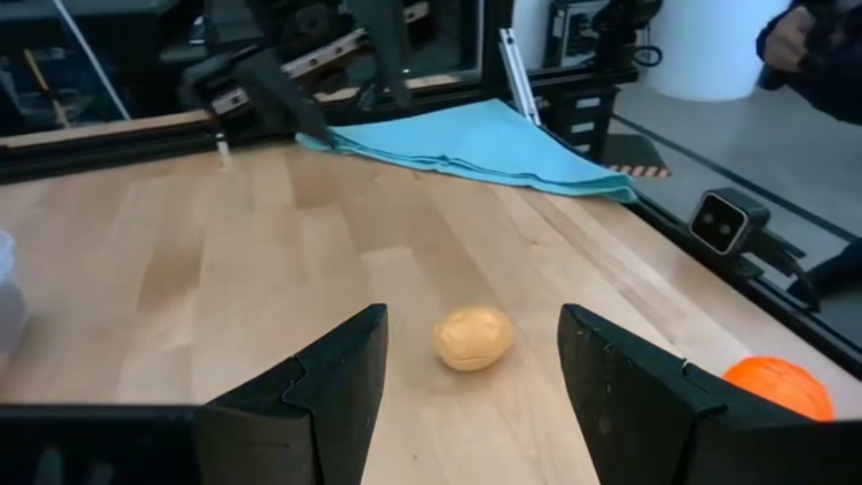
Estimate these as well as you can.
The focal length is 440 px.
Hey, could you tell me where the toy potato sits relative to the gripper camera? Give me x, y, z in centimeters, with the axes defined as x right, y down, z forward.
(2.5, 5.9, 28.9)
